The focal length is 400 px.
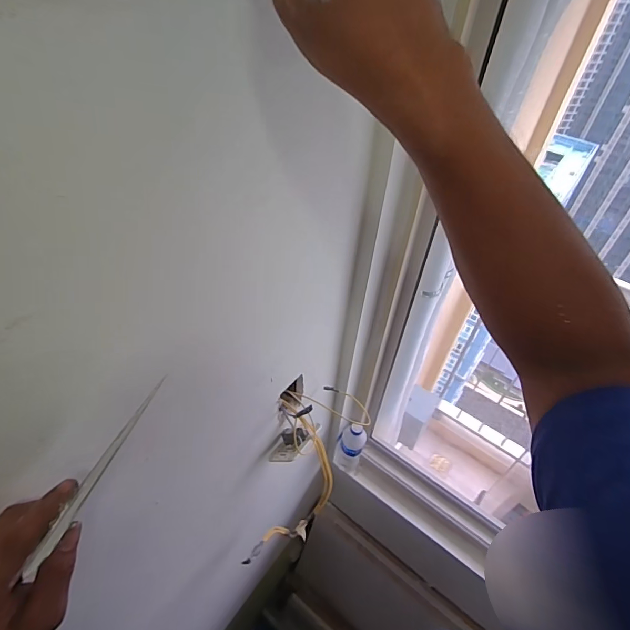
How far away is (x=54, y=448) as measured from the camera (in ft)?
1.033

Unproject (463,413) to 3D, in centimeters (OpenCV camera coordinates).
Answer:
(80.9, 53.7, 215.9)

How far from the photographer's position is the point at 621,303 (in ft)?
0.915

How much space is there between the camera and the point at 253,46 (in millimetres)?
281

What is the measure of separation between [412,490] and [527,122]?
1077mm

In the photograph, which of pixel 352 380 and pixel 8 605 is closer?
pixel 8 605

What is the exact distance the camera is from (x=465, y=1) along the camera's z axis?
410mm

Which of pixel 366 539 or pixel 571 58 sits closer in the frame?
pixel 571 58

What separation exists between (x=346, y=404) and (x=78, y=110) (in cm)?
79.4

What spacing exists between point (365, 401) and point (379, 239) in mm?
477

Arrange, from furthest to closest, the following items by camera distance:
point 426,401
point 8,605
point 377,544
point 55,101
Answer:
point 426,401, point 377,544, point 8,605, point 55,101

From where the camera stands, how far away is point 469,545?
98.9 cm

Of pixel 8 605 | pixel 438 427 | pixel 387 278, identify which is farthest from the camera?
pixel 438 427

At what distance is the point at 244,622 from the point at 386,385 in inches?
49.42

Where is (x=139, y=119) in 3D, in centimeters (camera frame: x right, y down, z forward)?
(-12.1, -13.5, 27.3)

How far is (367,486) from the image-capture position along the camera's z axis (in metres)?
1.116

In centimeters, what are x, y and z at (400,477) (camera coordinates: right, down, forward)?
(24.1, 45.4, 111.0)

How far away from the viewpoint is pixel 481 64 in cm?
46.1

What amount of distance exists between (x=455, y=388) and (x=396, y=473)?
1.145 m

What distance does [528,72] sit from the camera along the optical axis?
0.592 metres

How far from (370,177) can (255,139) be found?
0.234 m

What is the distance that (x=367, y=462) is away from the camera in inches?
44.75

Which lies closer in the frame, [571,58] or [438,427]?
[571,58]
